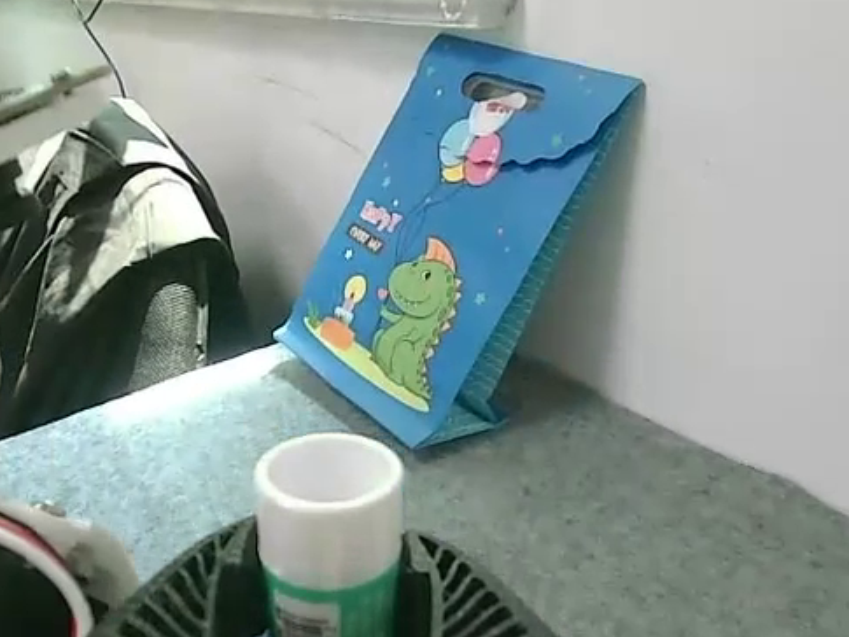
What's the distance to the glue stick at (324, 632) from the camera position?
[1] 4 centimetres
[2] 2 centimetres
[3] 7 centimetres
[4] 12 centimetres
4
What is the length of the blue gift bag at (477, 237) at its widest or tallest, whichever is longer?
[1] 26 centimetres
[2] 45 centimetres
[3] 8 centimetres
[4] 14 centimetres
1
